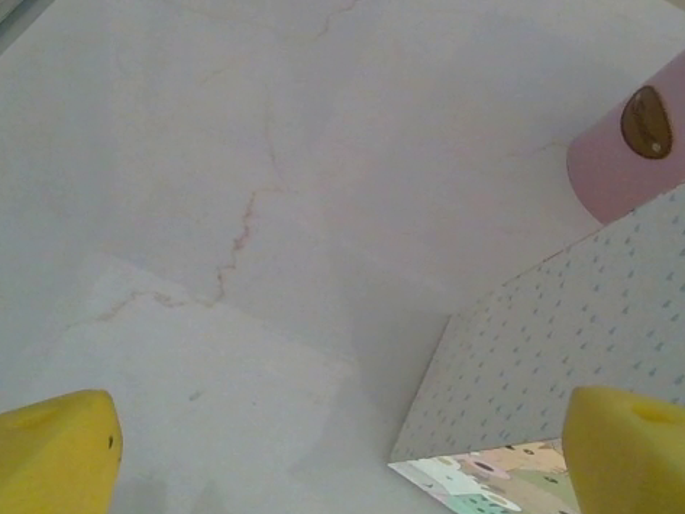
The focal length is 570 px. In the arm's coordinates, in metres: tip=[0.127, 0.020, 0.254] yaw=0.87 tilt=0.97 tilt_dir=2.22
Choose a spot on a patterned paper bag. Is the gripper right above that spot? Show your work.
Patterned paper bag: at (593, 351)
Where the gripper would land: (198, 479)
Offset right in the picture: about 0.126 m
Offset up in the picture: about 0.038 m
Picture right, in the arm's axes = (cos(yaw), sin(yaw)) = (cos(0.87), sin(0.87)) = (0.645, 0.764)
Picture up, in the arm's axes = (-sin(yaw), cos(yaw)) = (-0.764, 0.645)
Move = offset right * picture right + offset up * picture up = 0.126 * (0.645, 0.764) + 0.038 * (-0.764, 0.645) = (0.052, 0.121) m
Target = tip + move = (0.127, 0.020) + (0.052, 0.121) = (0.179, 0.141) m
Distance to move = sqrt(0.052^2 + 0.121^2) = 0.132 m
Lined up (within 0.02 m)? 0.132 >= 0.02, so no
